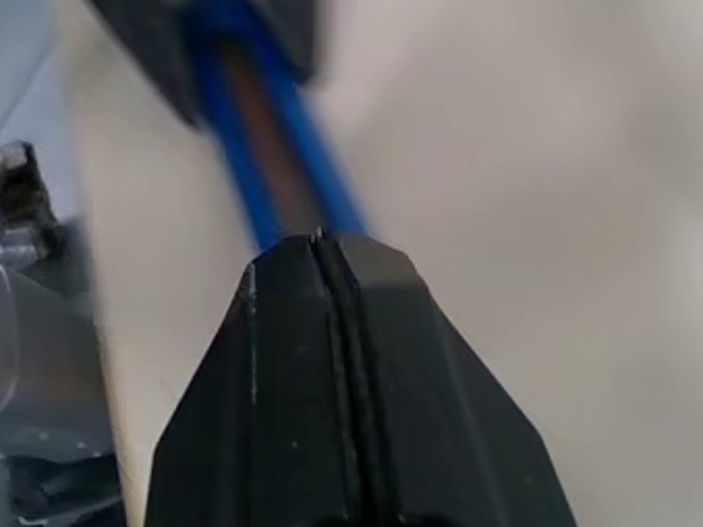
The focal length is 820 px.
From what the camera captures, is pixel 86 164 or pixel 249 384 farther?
pixel 86 164

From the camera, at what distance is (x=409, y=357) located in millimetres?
69

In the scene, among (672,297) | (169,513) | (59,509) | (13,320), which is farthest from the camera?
(59,509)

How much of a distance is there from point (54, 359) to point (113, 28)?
1.061 ft

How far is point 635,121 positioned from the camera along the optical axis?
130 mm

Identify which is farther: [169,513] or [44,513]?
[44,513]

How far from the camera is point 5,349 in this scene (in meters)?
0.365

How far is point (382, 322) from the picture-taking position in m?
0.072

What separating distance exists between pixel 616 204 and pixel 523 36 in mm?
33

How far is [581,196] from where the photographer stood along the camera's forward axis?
0.125m

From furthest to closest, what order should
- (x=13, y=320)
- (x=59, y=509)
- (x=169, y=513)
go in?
1. (x=59, y=509)
2. (x=13, y=320)
3. (x=169, y=513)

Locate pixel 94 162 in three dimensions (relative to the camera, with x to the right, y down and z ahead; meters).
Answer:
(-0.040, -0.016, 0.124)

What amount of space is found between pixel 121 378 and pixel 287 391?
0.177 ft

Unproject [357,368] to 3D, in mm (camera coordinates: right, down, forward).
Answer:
(0, 8, 68)

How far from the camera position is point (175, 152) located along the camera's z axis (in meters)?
0.125

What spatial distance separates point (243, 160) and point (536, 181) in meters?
0.044

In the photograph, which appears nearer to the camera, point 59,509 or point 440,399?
point 440,399

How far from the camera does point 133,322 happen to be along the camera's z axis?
0.115 meters

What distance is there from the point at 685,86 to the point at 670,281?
0.112 feet

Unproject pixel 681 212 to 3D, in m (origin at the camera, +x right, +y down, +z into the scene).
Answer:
(0.048, -0.008, 0.124)

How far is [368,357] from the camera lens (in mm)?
68

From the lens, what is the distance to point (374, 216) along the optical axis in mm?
124
